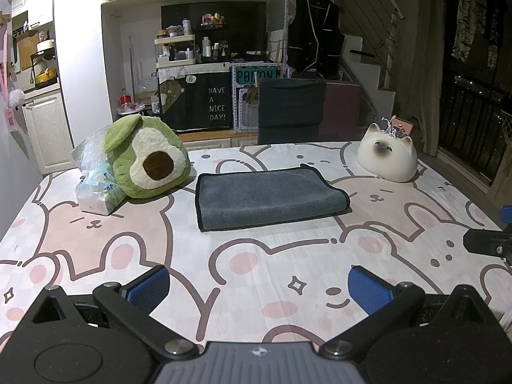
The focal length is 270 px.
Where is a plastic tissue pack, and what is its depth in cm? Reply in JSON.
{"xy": [95, 191], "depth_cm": 47.7}
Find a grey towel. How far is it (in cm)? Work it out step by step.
Position in the image: (267, 196)
Edge pixels: (195, 204), (341, 189)
Apparent size = sqrt((341 - 195)^2 + (204 - 189)^2) = 147 px
True size: about 29.8 cm
Depth = focal length * true size / apparent size = 270 * 29.8 / 147 = 54.7 cm
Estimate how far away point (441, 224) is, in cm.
49.8
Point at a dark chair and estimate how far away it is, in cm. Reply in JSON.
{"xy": [290, 111], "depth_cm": 135.7}
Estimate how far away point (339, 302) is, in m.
0.358
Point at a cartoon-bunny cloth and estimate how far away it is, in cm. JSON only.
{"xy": [259, 267], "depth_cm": 41.5}
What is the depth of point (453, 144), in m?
2.431
